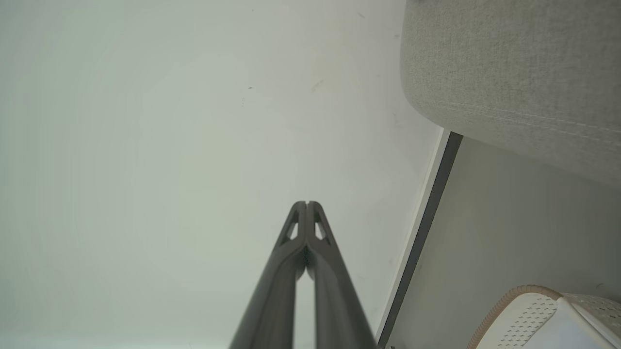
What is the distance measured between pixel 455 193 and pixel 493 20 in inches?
24.24

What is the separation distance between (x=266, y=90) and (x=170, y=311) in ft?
2.860

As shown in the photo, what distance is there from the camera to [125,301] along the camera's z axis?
838 millimetres

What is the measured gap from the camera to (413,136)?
0.665 m

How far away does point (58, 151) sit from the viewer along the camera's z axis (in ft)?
1.996

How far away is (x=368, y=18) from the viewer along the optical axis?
0.540 metres

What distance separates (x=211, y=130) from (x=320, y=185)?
33.7cm

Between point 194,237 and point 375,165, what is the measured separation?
1.993ft

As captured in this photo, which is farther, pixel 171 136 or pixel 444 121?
pixel 171 136

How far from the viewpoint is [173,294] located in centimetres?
84.3

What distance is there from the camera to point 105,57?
1.746ft

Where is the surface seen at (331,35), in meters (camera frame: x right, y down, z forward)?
(0.051, -0.374, 0.548)

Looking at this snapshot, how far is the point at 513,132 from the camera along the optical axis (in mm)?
202

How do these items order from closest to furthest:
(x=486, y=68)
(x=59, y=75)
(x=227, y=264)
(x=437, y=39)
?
(x=486, y=68), (x=437, y=39), (x=59, y=75), (x=227, y=264)

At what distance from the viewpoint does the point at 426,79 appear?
28.8cm

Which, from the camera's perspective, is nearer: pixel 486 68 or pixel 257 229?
pixel 486 68

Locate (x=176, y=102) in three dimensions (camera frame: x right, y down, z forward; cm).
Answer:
(-33.5, -23.1, 58.7)

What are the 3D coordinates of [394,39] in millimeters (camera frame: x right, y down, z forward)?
(205, -374, 561)

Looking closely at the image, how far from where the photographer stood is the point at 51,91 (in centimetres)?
54.9

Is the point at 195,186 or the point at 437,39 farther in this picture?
the point at 195,186

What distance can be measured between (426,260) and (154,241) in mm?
913

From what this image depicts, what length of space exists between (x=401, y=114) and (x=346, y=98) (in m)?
0.162

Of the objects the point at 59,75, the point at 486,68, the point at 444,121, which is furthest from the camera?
the point at 59,75
